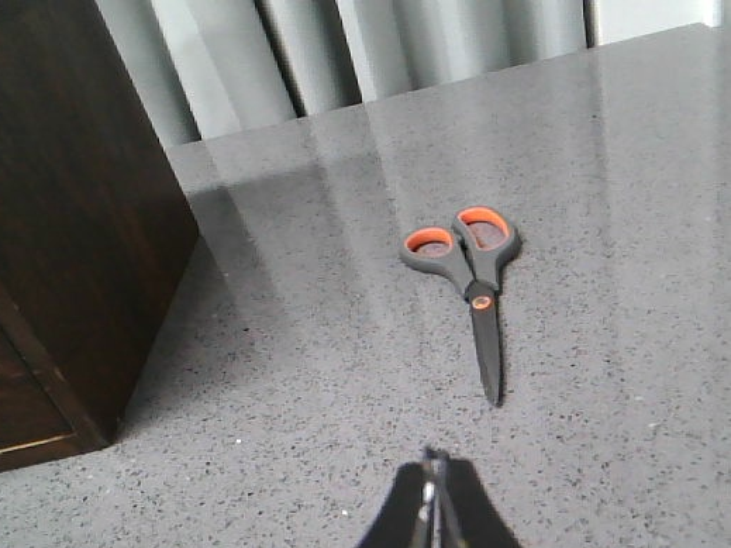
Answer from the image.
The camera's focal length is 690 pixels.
1. Project the fingertip-to-scissors seen at (465, 274) vector onto the approach axis: how long is it (centimetres)?
About 31 centimetres
2. What is the lateral distance, with direction, from the gripper tips to the scissors seen at (465, 274) (centimetres)?
2 centimetres to the right
